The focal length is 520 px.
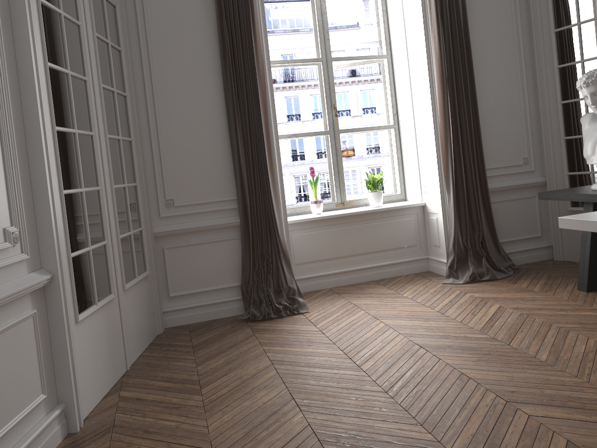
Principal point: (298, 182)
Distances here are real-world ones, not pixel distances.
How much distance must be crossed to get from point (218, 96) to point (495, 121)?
8.69 ft

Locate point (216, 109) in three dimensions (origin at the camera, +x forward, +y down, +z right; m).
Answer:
(4.27, -0.60, -0.68)

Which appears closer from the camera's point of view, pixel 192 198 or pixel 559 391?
pixel 559 391

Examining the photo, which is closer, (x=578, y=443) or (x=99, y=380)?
(x=578, y=443)

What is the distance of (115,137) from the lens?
137 inches

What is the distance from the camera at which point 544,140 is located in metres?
4.97

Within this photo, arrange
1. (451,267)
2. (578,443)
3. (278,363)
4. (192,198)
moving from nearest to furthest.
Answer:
(578,443) < (278,363) < (192,198) < (451,267)

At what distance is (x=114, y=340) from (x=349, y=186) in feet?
18.2

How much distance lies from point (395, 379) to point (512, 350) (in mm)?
741

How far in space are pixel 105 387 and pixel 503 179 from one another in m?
3.88

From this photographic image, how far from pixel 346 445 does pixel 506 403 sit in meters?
0.79

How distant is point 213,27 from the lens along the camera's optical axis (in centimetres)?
427

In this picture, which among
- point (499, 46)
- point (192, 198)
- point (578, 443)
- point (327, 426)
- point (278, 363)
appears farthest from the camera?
point (499, 46)

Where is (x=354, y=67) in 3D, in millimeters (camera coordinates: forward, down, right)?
(8222, -1821, 898)

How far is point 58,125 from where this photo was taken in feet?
8.88

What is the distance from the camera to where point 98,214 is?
3109 mm

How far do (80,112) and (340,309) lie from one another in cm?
243

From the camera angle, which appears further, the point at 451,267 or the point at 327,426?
the point at 451,267

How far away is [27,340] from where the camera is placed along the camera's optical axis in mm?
2287

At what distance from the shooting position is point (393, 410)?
2.39 m

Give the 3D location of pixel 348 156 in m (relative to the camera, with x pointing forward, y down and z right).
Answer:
(8.25, -0.42, 0.80)

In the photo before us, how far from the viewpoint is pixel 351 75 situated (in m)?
8.22

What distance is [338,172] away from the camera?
5256 millimetres
